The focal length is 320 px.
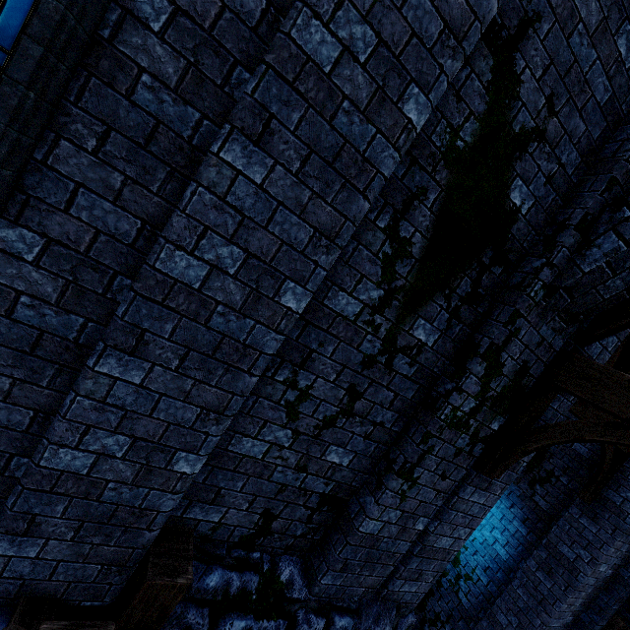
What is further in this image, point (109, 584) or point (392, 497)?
point (392, 497)

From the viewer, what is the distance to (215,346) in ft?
7.02

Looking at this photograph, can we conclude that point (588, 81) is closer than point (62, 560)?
No

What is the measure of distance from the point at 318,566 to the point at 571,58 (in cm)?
546

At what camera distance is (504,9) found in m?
2.34

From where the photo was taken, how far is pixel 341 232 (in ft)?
7.14

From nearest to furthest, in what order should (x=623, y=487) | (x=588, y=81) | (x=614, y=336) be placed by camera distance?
(x=588, y=81) → (x=614, y=336) → (x=623, y=487)

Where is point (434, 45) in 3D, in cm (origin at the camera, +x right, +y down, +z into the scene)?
(75, -169, 198)

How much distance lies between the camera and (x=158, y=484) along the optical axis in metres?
2.34

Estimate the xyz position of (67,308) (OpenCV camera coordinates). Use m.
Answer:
(-1.59, -0.04, 2.03)

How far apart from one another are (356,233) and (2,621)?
3.72 m

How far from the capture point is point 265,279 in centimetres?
211

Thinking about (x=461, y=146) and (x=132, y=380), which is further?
(x=461, y=146)

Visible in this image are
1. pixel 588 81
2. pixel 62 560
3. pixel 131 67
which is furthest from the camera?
pixel 588 81

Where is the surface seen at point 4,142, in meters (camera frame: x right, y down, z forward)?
(-1.49, -0.83, 1.51)

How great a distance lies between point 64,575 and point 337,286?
2.98m

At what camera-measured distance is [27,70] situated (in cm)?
143

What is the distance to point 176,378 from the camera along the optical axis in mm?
2125

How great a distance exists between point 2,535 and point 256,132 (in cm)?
306

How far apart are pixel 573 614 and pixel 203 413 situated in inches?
434

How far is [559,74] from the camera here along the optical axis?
2.68m

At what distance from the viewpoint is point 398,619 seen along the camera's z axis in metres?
4.03

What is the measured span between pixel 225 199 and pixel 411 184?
1528 mm
